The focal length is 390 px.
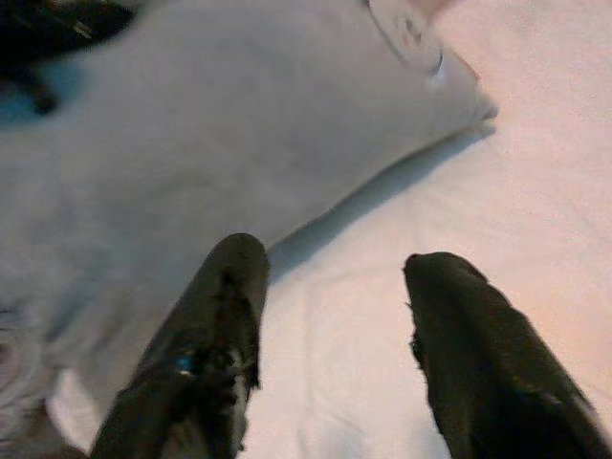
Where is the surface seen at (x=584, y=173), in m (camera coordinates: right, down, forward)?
(0.213, -0.041, 0.296)

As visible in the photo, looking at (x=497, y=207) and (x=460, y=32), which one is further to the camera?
(x=460, y=32)

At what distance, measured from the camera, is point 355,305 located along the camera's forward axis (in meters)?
0.262

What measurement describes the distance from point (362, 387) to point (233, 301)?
0.572 feet

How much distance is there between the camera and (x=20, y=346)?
11.46 inches

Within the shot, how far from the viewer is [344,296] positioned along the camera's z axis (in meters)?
0.269

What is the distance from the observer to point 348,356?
0.237 meters

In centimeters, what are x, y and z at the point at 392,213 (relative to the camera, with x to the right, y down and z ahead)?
(7.0, -1.0, 31.5)

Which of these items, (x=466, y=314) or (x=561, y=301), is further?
(x=561, y=301)

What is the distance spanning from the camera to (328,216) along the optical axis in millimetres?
328

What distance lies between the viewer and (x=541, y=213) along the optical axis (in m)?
0.278

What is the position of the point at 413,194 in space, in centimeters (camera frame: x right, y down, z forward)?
(9.0, -2.7, 32.5)

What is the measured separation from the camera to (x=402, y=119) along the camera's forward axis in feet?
1.000

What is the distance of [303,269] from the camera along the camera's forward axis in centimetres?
29.5

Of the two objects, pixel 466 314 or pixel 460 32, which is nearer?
pixel 466 314

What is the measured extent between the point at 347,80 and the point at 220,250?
0.220 m

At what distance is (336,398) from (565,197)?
0.718 ft

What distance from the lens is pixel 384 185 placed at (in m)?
0.341

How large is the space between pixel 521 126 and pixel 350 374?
281mm

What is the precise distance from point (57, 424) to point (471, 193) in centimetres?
36.6

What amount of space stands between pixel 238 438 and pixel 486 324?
0.049m

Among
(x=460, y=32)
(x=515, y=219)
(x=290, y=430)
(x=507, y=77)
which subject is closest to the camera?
(x=290, y=430)

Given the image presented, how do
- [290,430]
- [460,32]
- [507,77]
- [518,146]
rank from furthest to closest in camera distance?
[460,32] → [507,77] → [518,146] → [290,430]
